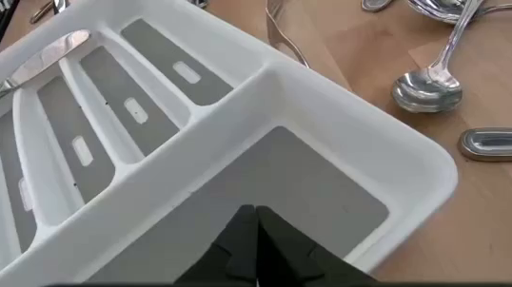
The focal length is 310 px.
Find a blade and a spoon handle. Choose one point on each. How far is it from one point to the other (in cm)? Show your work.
Blade: at (61, 47), depth ≈ 35.2 cm
Spoon handle: at (463, 23), depth ≈ 22.3 cm
Difference in the image plane ≈ 36.3 cm
Depth difference = 35.2 − 22.3 = 12.9 cm
Straight-line distance = √(difference in the image plane² + depth difference²) = √(36.3² + 12.9²) = 38.5 cm
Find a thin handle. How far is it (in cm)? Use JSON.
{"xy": [488, 143], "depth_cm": 17.5}
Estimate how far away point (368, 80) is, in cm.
22.6
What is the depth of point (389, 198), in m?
0.171
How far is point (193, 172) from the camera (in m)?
0.212
